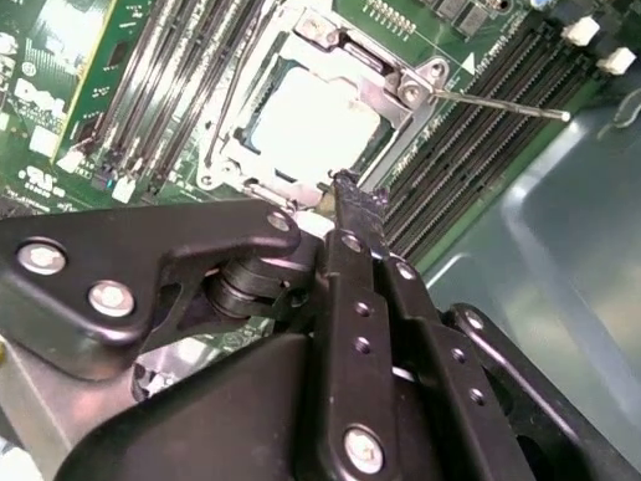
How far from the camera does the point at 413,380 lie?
0.09m

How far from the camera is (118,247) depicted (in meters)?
0.08

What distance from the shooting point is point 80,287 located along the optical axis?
0.224ft

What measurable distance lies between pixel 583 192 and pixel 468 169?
47 mm

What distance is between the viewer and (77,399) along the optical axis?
6.6 centimetres

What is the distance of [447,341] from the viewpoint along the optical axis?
0.319 feet

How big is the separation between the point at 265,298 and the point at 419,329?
0.115 feet

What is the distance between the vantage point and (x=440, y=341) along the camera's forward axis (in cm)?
9.6

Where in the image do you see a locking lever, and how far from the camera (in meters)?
(497, 103), 0.162 meters

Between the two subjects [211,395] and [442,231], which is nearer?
[211,395]

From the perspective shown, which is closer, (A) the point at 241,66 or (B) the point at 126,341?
(B) the point at 126,341

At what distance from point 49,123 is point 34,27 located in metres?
0.04

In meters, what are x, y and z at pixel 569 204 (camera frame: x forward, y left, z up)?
(0.200, -0.100, 0.015)

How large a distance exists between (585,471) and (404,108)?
0.15 meters

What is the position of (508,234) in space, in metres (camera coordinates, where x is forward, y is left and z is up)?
(0.220, -0.083, 0.003)

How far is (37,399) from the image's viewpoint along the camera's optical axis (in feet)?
0.21

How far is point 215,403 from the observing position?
0.220 ft
